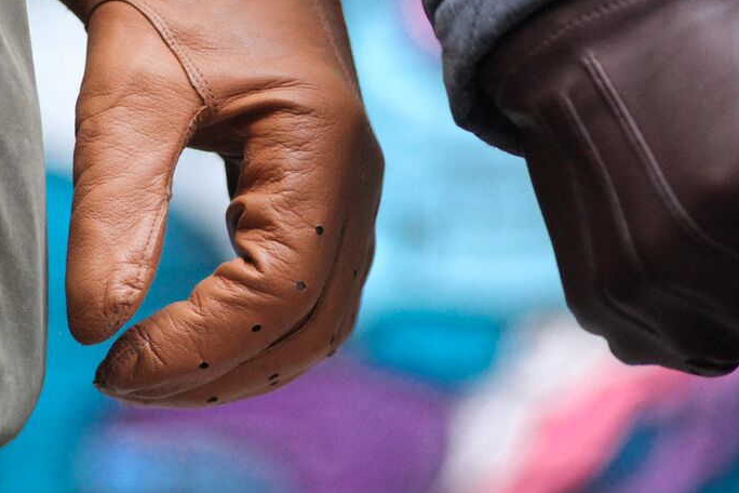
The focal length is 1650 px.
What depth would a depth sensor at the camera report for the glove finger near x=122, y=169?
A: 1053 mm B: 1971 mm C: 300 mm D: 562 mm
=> D
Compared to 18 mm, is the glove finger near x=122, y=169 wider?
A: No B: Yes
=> B
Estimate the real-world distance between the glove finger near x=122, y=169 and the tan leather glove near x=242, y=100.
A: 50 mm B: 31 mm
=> A
